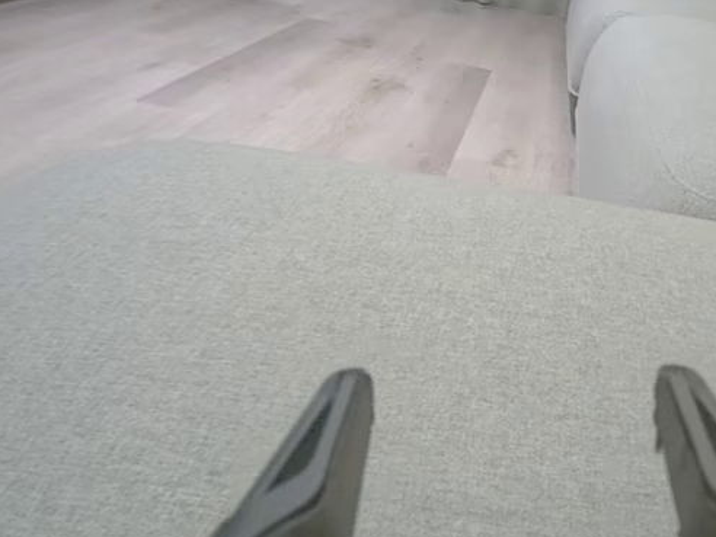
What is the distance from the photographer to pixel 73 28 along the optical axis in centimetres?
232.0

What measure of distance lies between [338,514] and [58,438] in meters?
0.201

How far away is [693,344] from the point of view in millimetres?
300

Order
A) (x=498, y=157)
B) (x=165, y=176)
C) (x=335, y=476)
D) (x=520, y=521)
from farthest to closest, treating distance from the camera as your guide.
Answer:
1. (x=498, y=157)
2. (x=165, y=176)
3. (x=520, y=521)
4. (x=335, y=476)

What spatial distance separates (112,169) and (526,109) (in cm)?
169.7

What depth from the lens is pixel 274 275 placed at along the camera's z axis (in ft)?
1.148

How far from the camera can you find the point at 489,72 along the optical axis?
2.381 m

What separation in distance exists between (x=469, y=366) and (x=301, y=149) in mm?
1333

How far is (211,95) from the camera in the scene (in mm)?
1855

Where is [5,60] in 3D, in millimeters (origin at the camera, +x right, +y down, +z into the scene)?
(-848, -506, 1981)

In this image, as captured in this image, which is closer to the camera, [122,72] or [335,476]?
[335,476]

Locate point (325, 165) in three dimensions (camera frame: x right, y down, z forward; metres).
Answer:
(-0.020, -0.070, 0.508)

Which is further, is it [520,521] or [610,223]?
[610,223]

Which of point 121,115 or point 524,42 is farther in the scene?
point 524,42

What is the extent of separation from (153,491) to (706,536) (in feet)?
0.645

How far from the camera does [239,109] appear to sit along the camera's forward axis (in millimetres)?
1776

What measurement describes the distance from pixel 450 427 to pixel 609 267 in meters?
0.161

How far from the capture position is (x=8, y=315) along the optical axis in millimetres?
324

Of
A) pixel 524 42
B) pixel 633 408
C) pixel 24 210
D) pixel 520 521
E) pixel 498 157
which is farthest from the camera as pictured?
pixel 524 42

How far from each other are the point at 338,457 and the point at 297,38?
2.529 meters

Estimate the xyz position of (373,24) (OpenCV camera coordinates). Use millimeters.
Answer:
(72, -937, 2855)

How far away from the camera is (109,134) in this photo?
1.585 metres

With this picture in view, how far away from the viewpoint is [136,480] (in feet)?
0.786
